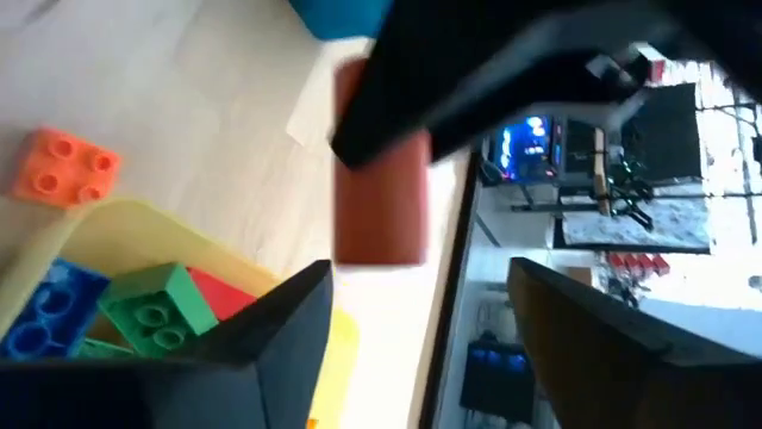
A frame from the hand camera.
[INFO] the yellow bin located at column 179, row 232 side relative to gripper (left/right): Left.
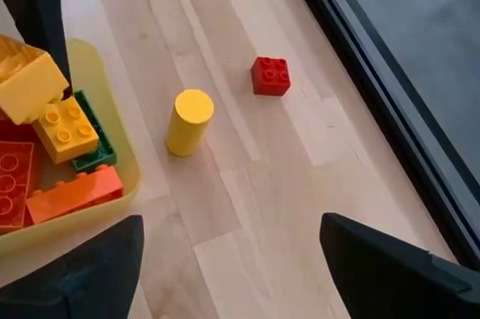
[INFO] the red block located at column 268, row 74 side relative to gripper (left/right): Right.
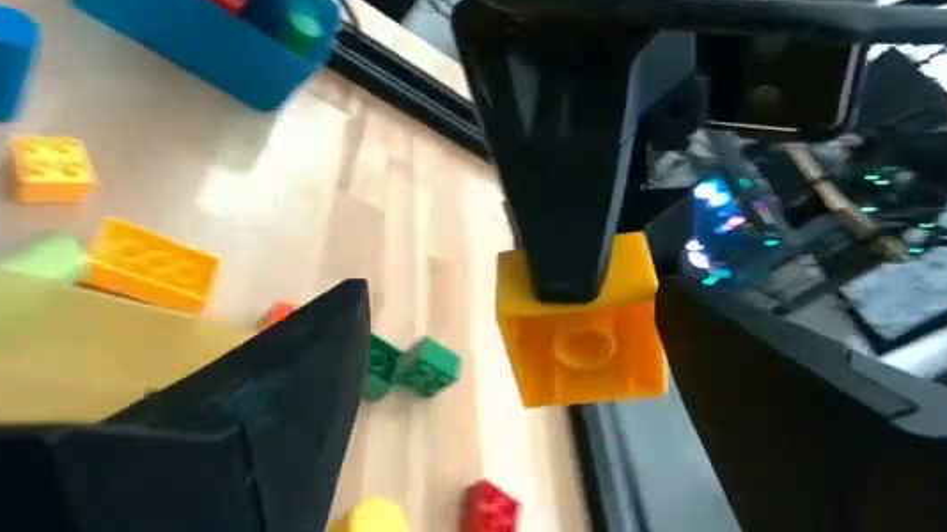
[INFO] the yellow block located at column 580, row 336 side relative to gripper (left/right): Right.
